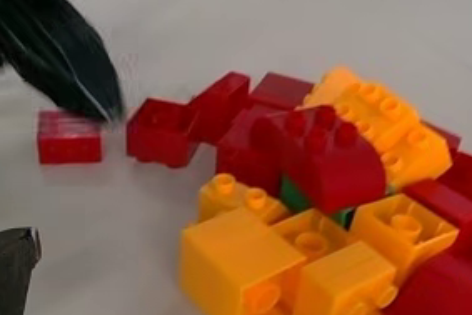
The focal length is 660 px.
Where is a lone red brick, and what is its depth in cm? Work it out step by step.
Pixel: (69, 135)
Endpoints: (37, 138), (102, 138)
Apparent size = 102 - 37 = 65 px
True size ≈ 3.0 cm
Depth = focal length · true size / apparent size = 660 · 3.0 / 65 = 30.5 cm
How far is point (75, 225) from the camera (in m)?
0.283
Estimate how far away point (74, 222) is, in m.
0.285
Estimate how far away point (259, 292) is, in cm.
22.7
